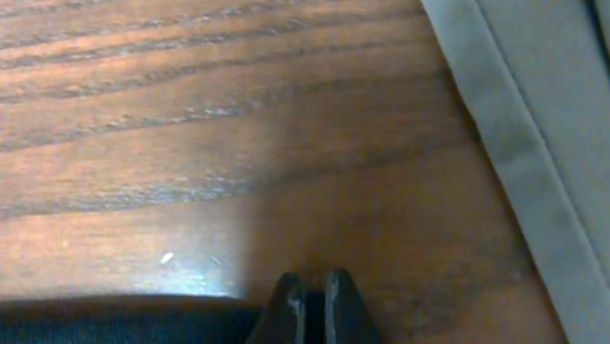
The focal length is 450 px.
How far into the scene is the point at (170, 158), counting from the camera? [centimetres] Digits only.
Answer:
10.1
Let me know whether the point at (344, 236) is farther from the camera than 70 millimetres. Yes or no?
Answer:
yes
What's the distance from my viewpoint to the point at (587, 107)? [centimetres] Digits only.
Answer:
8.4
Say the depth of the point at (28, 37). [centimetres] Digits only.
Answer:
10.4
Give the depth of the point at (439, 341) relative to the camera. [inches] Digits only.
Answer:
3.7
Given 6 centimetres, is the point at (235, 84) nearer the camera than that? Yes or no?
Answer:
no
